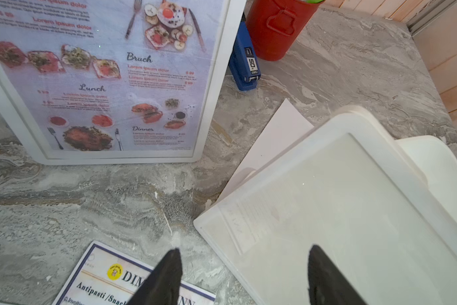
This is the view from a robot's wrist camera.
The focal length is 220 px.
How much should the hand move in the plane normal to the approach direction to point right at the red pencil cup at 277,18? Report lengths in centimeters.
It's 4.7 centimeters to the right and 7.7 centimeters up.
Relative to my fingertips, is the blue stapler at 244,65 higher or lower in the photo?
The blue stapler at 244,65 is higher in the photo.
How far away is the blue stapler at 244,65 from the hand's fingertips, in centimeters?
Close to 26.5 centimeters.
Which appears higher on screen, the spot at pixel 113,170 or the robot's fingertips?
In the image, the spot at pixel 113,170 appears higher than the robot's fingertips.
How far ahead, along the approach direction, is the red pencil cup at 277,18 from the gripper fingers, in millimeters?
Close to 285 millimeters.
